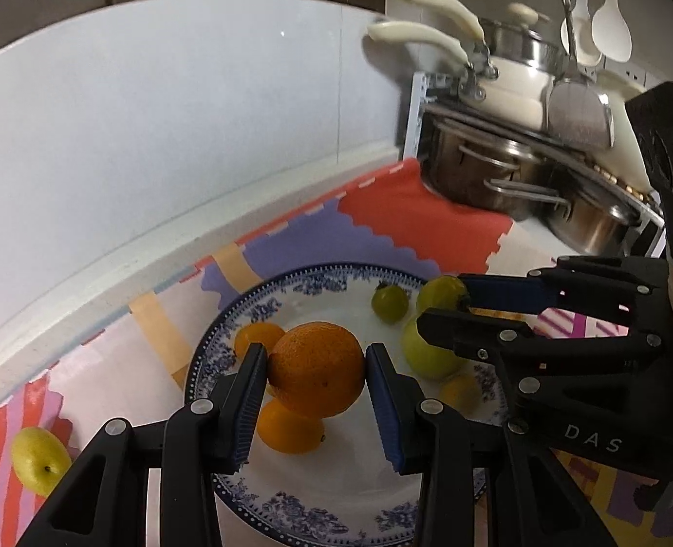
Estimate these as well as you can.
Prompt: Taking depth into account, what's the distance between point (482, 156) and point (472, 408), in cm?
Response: Approximately 25.9 centimeters.

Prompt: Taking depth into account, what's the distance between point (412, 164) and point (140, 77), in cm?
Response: Approximately 34.9 centimeters.

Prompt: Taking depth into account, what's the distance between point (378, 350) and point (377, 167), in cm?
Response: Approximately 33.3 centimeters.

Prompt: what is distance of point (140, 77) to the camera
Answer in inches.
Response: I'd estimate 5.4 inches.

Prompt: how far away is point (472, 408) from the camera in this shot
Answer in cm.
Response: 16.6 centimeters from the camera.

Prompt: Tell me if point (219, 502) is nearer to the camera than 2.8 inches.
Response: no

